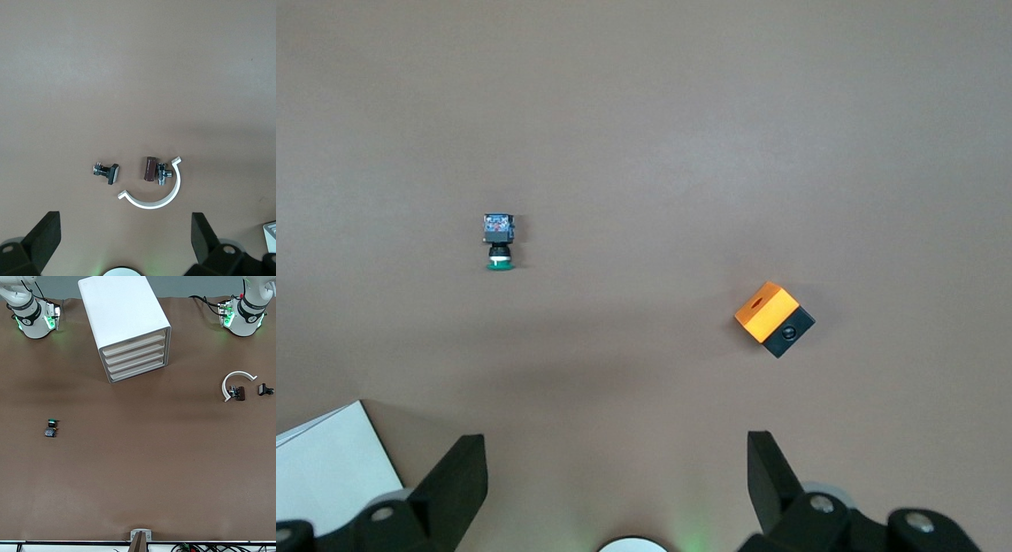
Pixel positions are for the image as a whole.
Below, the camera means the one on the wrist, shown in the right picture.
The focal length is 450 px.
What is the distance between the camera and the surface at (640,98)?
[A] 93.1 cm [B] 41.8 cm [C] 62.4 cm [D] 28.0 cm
C

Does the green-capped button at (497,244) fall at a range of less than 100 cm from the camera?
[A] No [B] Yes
B

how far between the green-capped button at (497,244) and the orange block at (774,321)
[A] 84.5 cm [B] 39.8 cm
B

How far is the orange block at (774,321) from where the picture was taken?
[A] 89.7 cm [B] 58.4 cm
B

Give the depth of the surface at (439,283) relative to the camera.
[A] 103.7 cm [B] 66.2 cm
B

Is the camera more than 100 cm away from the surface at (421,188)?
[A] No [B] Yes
A

